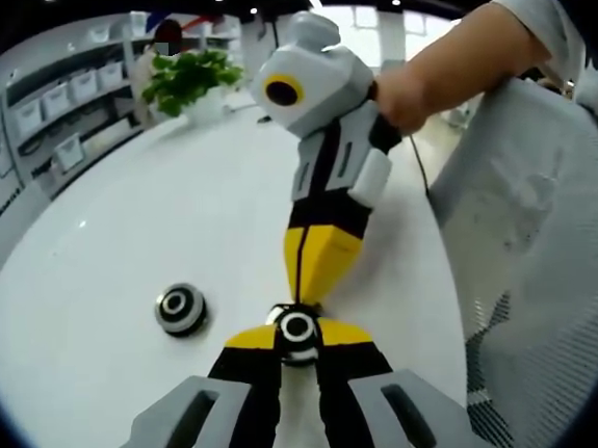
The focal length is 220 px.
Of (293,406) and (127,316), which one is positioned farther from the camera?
(127,316)

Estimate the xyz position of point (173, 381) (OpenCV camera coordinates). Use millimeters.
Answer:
(-87, 110, 106)

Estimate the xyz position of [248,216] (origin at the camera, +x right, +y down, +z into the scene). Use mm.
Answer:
(-56, -8, 240)

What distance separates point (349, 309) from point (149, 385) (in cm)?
16.3

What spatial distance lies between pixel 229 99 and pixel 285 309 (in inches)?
54.90

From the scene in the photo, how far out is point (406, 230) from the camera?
0.202 meters

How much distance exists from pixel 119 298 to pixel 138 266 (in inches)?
1.76

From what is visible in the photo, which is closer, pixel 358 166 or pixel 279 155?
pixel 358 166

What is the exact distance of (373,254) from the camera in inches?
7.27

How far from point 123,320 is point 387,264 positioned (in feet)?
0.800

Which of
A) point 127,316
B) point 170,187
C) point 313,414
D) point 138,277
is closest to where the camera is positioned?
point 313,414

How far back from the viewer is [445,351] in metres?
0.108

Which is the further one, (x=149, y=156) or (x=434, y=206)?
(x=149, y=156)

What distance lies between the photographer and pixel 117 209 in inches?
11.80

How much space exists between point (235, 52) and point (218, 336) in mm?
4900

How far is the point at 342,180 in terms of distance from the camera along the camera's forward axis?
120mm

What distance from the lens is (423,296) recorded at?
0.477ft

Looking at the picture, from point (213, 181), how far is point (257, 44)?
193.92 inches

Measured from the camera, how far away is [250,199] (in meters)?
0.267

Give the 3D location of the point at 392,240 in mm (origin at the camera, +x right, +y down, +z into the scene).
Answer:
(87, 15, 194)

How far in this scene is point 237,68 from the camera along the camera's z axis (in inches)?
22.47

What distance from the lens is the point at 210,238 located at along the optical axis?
0.218 meters

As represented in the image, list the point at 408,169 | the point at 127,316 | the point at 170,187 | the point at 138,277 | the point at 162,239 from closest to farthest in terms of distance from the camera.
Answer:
the point at 127,316
the point at 138,277
the point at 162,239
the point at 408,169
the point at 170,187
